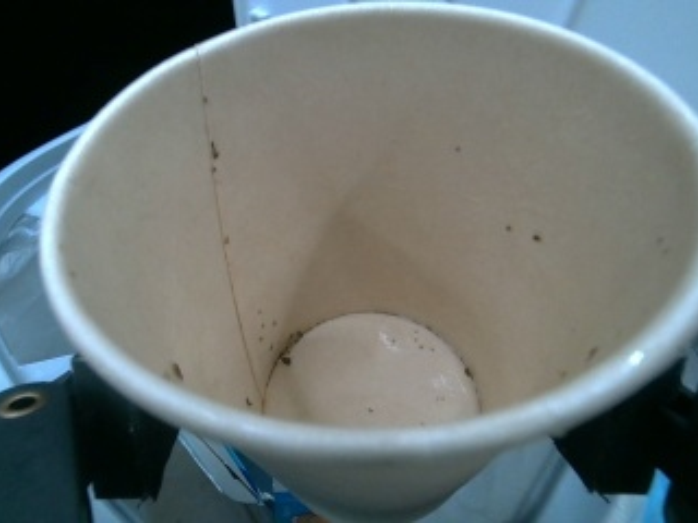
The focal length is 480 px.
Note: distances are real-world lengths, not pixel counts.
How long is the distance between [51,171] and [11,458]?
0.407 ft

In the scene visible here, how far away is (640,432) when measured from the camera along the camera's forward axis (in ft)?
0.24

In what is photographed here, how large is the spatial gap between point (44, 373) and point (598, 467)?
114 mm

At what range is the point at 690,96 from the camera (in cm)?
10.9

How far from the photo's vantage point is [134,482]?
69 millimetres

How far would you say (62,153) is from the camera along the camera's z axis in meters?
0.15

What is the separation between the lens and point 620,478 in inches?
2.97

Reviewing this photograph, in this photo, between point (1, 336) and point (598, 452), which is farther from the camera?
point (1, 336)

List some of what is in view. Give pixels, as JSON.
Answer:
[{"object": "wall", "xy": [369, 219]}]

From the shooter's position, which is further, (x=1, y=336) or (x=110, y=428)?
(x=1, y=336)

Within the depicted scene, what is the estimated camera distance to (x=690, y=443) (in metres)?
0.07

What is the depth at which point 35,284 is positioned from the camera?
144mm

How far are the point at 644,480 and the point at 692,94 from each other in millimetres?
82

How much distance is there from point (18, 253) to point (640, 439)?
0.17 m

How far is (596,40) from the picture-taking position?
11.6cm

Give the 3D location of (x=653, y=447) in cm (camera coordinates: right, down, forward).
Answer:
(4.5, 2.8, 7.5)

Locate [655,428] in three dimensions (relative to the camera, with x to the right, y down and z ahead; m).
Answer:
(0.045, 0.025, 0.074)
